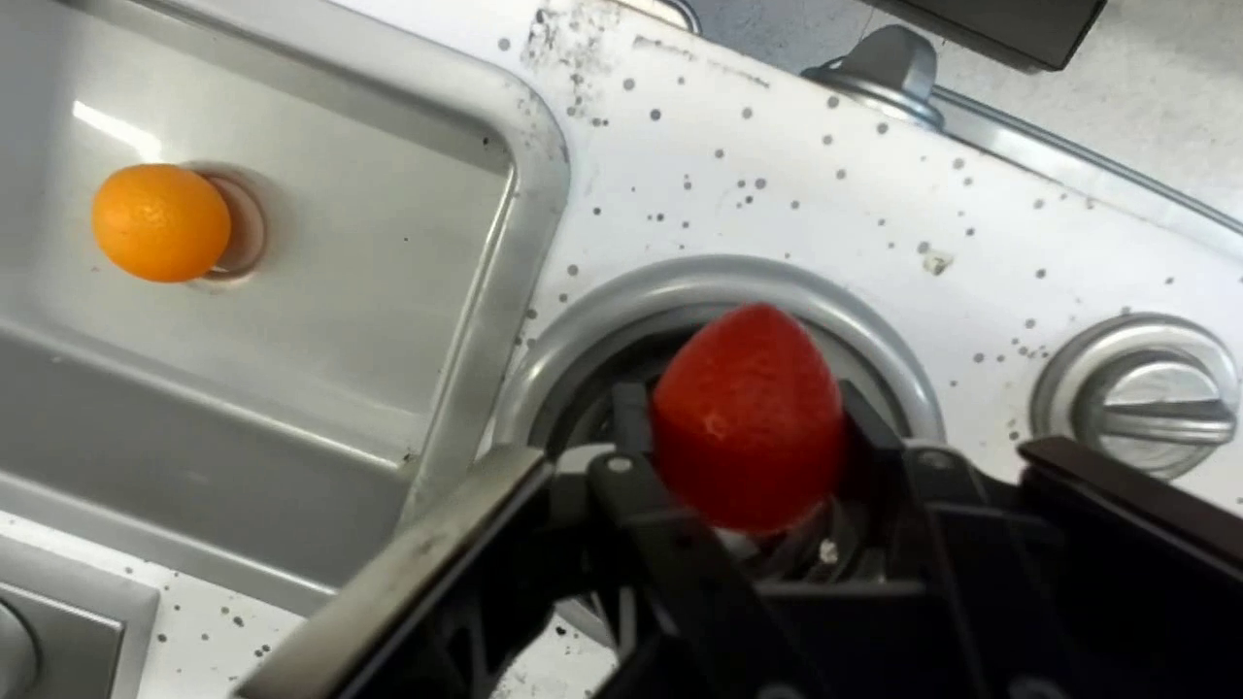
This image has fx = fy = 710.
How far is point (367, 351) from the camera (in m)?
0.297
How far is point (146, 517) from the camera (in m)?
0.253
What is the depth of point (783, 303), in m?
0.200
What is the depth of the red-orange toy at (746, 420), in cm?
15.5
